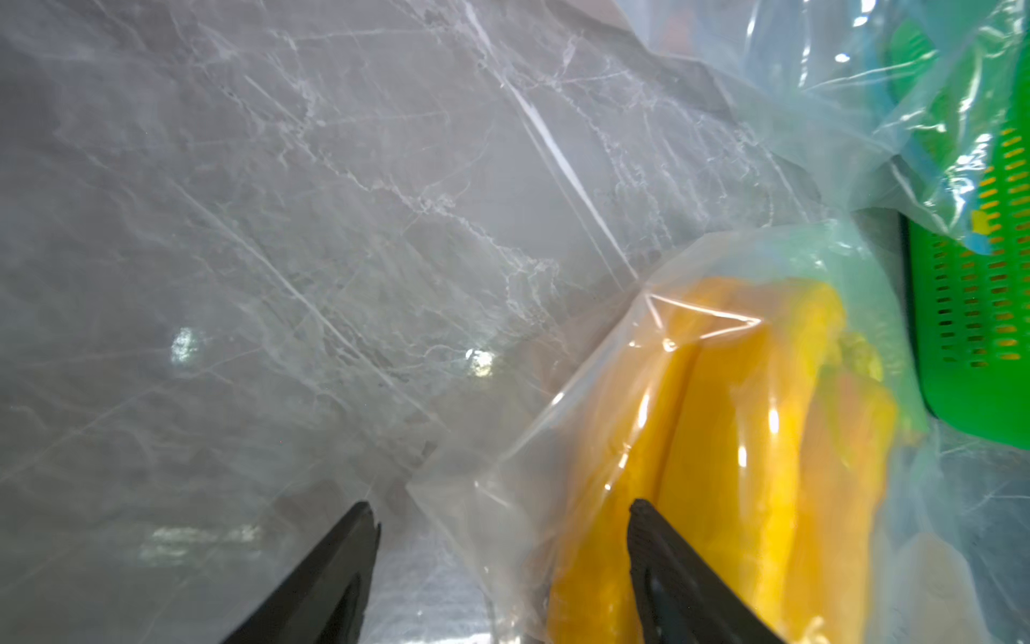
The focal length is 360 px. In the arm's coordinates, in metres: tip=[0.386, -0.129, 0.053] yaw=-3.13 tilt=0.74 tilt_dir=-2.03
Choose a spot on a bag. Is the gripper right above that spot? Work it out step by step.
Bag: pixel (473, 490)
Spot straight below the gripper: (464, 483)
Offset right in the picture ~ 0.004 m
Offset up in the picture ~ -0.002 m
Picture right, in the arm's axes = (cos(yaw), sin(yaw)) = (cos(-3.13), sin(-3.13)) = (-1.000, -0.012)
Picture up, in the arm's axes = (-sin(yaw), cos(yaw)) = (0.012, -1.000)
Move = offset right * picture right + offset up * picture up = 0.004 * (-1.000, -0.012) + (-0.002) * (0.012, -1.000) = (-0.004, 0.002) m
New position = tip + move = (0.386, -0.129) + (-0.004, 0.002) = (0.382, -0.127) m
Length of the move = sqrt((-0.004)**2 + 0.002**2) = 0.004 m
Lined up (within 0.02 m)? 0.004 < 0.02, so yes
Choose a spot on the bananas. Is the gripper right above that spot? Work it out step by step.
Bananas: pixel (725, 446)
Spot straight below the gripper: (464, 483)
Offset right in the picture ~ 0.068 m
Offset up in the picture ~ 0.015 m
Picture right, in the arm's axes = (cos(yaw), sin(yaw)) = (cos(-3.13), sin(-3.13)) = (-1.000, -0.012)
Picture up, in the arm's axes = (-sin(yaw), cos(yaw)) = (0.012, -1.000)
Move = offset right * picture right + offset up * picture up = 0.068 * (-1.000, -0.012) + 0.015 * (0.012, -1.000) = (-0.068, -0.016) m
New position = tip + move = (0.386, -0.129) + (-0.068, -0.016) = (0.318, -0.145) m
Length of the move = sqrt((-0.068)**2 + (-0.016)**2) = 0.070 m
Lined up (within 0.02 m)? 0.070 >= 0.02, so no
